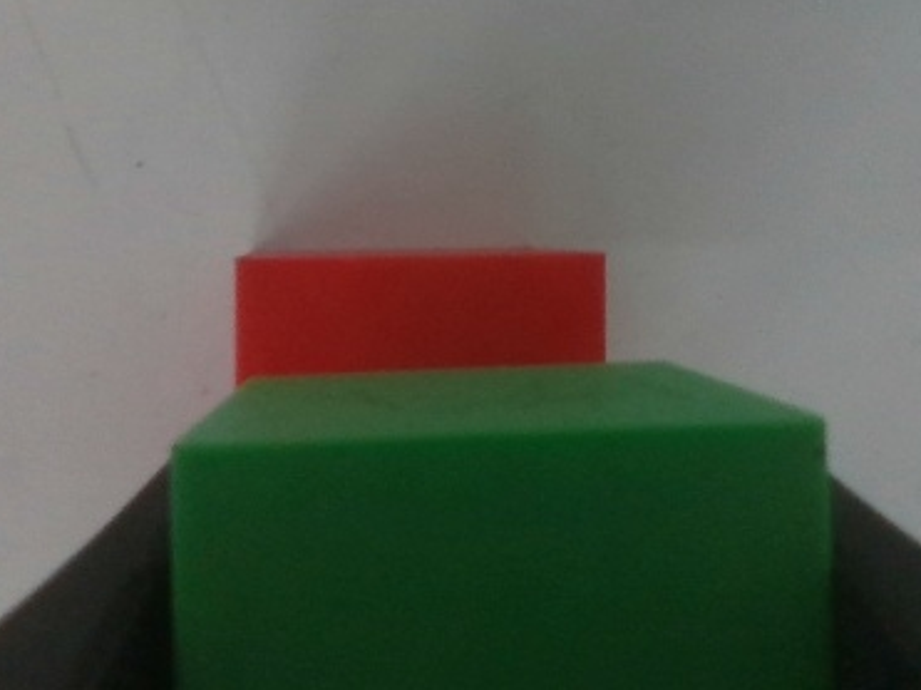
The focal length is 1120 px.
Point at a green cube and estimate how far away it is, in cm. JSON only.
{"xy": [495, 524], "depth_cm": 10.1}
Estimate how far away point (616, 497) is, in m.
0.10
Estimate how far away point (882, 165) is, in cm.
20.6
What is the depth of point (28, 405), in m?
0.19
